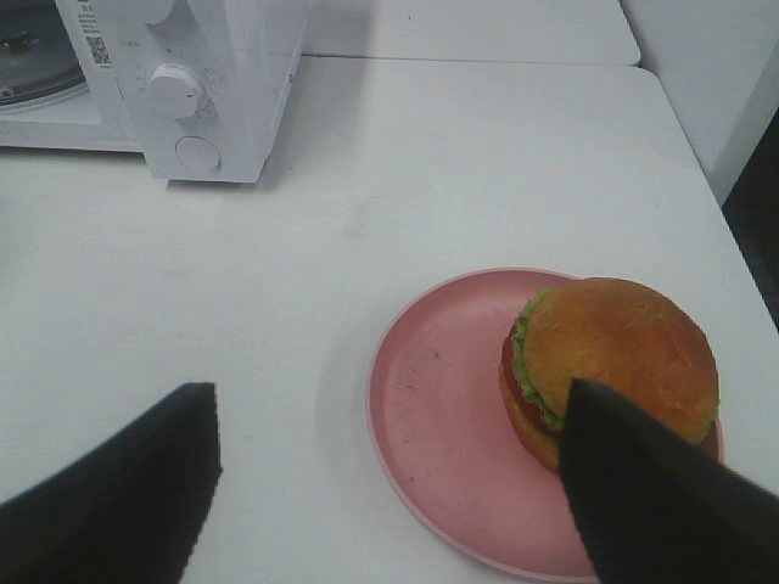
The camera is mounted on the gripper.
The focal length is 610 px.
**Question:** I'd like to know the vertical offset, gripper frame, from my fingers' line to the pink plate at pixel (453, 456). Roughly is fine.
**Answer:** 170 millimeters down

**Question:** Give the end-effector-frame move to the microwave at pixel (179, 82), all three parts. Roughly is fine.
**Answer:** 143 millimeters to the left, then 41 millimeters up, then 359 millimeters forward

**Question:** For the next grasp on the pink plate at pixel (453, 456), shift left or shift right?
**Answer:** Right

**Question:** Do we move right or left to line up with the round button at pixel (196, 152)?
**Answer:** Left

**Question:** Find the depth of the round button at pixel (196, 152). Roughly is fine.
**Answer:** Approx. 505 millimeters

